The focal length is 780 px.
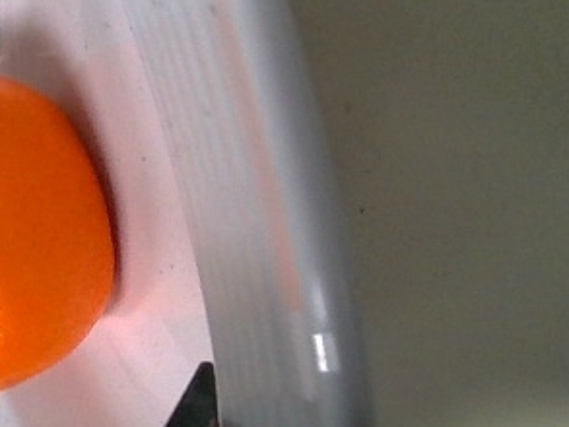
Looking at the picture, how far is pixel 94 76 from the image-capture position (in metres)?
0.146

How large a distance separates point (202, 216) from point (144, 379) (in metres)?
0.106

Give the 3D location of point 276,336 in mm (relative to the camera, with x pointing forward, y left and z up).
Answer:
(62, 1, -10)

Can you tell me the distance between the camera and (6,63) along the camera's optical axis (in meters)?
0.167

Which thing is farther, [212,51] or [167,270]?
[167,270]

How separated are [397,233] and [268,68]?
0.082m

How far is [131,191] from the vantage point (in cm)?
14.6

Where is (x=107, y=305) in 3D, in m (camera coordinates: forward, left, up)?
(0.168, 0.039, -0.020)

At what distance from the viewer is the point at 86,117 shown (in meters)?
0.150

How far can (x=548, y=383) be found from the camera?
0.123 m

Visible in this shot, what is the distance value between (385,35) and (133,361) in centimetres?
8.9

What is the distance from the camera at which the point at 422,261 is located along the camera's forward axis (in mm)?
131

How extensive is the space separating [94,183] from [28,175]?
1.5cm

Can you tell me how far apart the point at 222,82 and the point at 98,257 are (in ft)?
0.302

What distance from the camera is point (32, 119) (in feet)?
0.458

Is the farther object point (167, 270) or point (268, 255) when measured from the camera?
point (167, 270)

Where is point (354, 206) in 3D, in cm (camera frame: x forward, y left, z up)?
(14.0, -1.2, 0.1)

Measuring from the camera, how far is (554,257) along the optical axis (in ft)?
0.388

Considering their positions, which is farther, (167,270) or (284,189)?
(167,270)

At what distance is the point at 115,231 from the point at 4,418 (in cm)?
7.1

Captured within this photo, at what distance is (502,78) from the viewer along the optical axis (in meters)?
0.119
